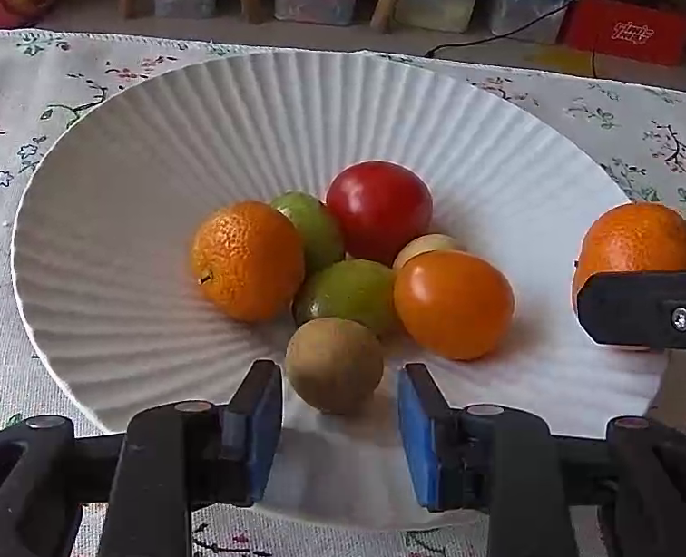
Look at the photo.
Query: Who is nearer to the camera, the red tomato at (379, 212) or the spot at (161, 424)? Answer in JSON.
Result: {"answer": "spot at (161, 424)"}
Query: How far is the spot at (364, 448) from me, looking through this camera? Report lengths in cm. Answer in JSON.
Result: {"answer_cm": 15}
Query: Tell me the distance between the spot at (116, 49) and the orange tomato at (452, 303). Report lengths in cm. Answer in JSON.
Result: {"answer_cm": 24}
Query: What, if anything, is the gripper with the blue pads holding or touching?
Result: Nothing; its jaws are open.
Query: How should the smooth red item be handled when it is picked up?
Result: Gently, with a light grip to avoid bruising.
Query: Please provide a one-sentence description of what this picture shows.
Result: A robotic gripper is positioned over a white ribbed plate holding several small, round fruits in red, orange, green and brown, set on a cloth with a floral pattern.
